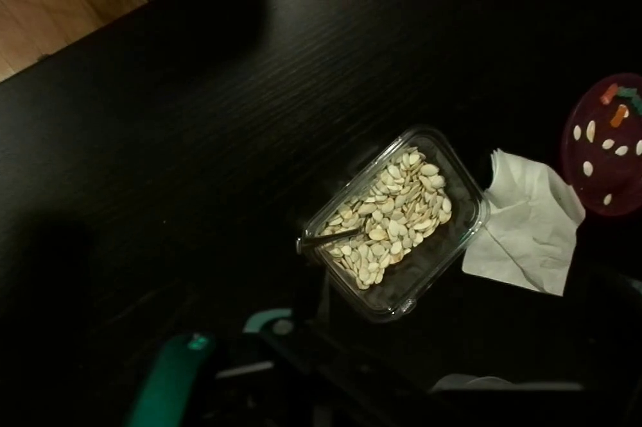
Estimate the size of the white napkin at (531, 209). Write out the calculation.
True span ≈ 15.5 cm
Opposite edges: (511, 283), (544, 164)
Span in pixels = √((544 - 511)² + (283 - 164)²) = 123 px
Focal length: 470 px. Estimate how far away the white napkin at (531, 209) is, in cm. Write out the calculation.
Depth = focal length × true span / span in pixels = 470 × 15.5 / 123 = 59.2 cm
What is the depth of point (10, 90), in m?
0.390
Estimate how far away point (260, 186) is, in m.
0.472
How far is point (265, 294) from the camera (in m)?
0.492
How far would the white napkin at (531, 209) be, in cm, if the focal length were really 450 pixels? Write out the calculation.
Depth = focal length × true span / span in pixels = 450 × 15.5 / 123 = 56.7 cm
